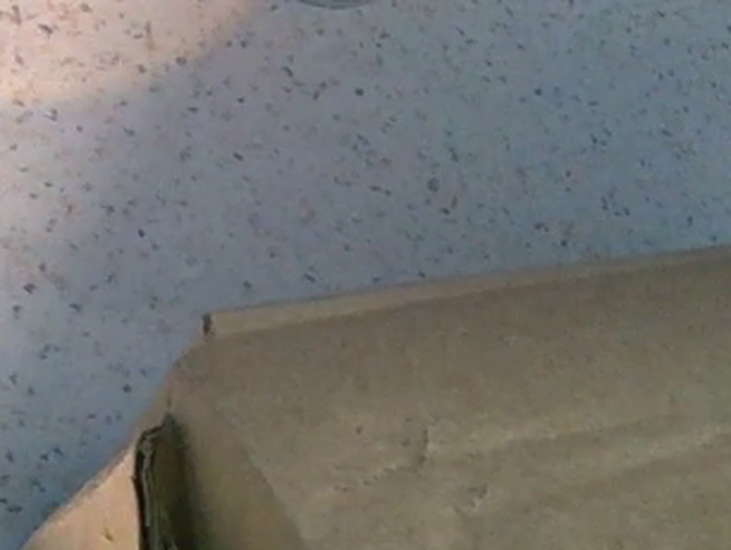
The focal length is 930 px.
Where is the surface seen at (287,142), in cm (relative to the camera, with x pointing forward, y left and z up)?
(29.6, 2.5, 4.2)

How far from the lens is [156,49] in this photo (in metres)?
0.28

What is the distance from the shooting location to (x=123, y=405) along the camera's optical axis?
250mm

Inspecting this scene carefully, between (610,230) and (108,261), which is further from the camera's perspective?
(610,230)

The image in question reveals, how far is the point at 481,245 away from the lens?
32.1cm

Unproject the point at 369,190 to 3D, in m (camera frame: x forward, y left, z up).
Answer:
(0.306, 0.000, 0.027)

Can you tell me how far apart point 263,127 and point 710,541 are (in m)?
0.22

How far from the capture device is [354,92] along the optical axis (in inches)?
12.35

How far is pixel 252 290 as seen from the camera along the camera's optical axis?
27.7 centimetres

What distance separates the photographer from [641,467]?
98mm

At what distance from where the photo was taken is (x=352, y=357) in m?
0.10

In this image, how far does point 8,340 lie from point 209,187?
76 mm

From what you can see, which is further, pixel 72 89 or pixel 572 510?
pixel 72 89

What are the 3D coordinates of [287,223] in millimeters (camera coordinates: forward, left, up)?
(289, 25, 16)

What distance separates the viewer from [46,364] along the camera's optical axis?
0.794ft

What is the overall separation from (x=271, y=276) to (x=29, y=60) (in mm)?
94

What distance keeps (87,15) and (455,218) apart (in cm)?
13.5

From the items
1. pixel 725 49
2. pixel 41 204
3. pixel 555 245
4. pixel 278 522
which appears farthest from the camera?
pixel 725 49

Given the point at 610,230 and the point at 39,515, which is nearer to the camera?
the point at 39,515

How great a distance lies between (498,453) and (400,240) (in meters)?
0.21

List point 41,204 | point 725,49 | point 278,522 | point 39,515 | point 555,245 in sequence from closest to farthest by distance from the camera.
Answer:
point 278,522 → point 39,515 → point 41,204 → point 555,245 → point 725,49

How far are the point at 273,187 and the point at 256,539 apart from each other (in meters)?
0.21

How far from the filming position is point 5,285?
0.24m
